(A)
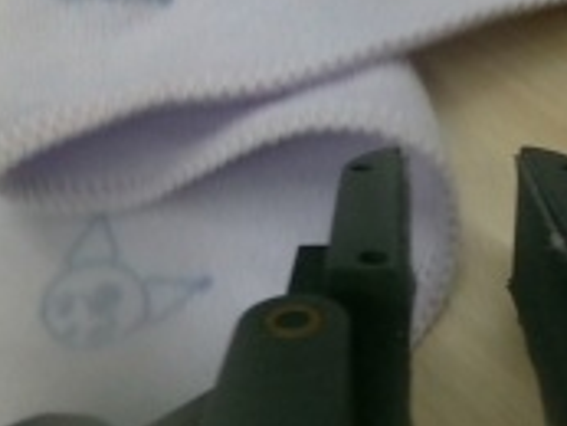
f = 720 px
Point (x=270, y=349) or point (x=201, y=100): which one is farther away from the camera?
point (x=201, y=100)
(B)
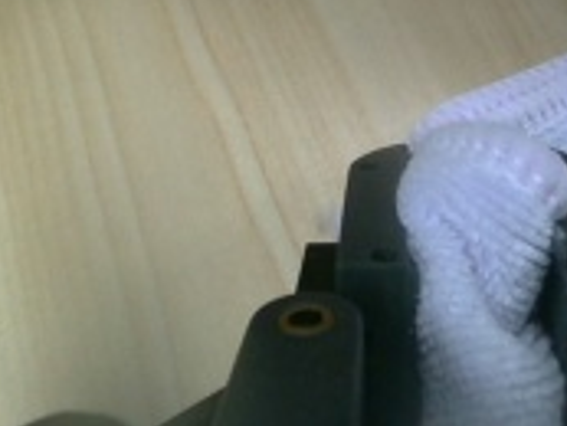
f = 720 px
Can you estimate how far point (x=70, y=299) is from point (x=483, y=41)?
9.0cm
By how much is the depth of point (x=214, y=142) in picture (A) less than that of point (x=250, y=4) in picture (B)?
2.7cm
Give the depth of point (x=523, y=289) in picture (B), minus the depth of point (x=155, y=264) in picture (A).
-4.6cm
